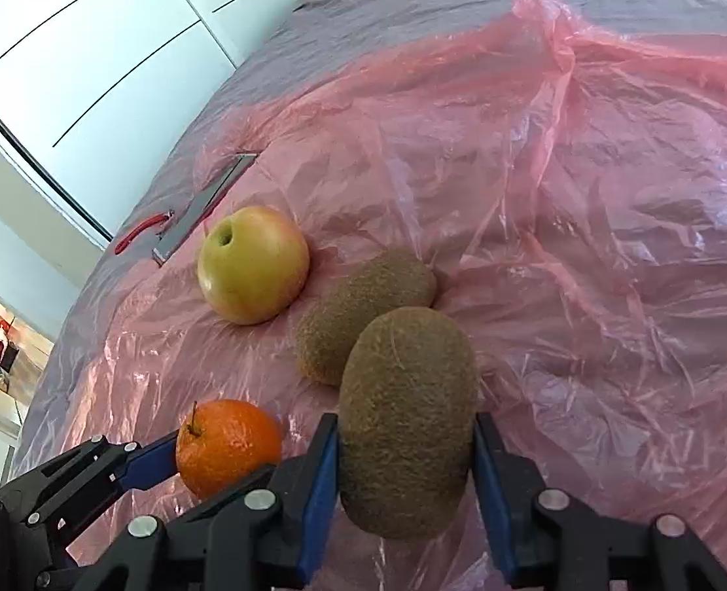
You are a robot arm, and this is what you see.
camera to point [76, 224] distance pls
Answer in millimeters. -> 750
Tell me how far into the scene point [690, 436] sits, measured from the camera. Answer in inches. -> 4
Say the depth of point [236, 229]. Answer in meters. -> 0.22
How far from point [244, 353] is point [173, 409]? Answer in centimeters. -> 6
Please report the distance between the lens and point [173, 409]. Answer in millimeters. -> 228
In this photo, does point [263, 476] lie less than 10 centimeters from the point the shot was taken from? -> Nope
